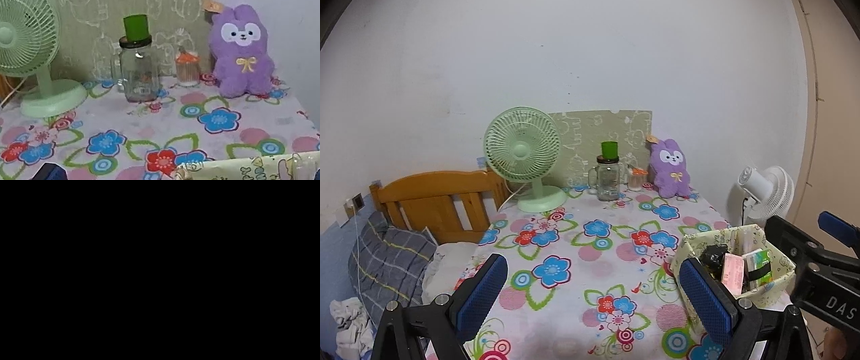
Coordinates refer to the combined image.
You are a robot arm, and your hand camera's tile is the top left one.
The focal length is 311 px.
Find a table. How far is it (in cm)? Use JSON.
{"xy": [242, 138], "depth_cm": 53.7}
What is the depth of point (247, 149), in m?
0.51
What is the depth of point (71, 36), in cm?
76.0
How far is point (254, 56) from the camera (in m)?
0.67
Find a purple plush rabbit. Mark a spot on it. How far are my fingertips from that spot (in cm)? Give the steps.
Where the fingertips would meet: at (192, 165), depth ~ 12.9 cm
Purple plush rabbit: at (242, 52), depth ~ 66.7 cm
Ahead = object depth - fingertip depth = 66.7 - 12.9 = 53.8 cm
Right of the fingertips ~ 11.5 cm
Down from the fingertips ~ -9.8 cm
Straight-line distance = sqrt(ahead**2 + right**2 + down**2) = sqrt(53.8**2 + 11.5**2 + (-9.8)**2) = 55.9 cm
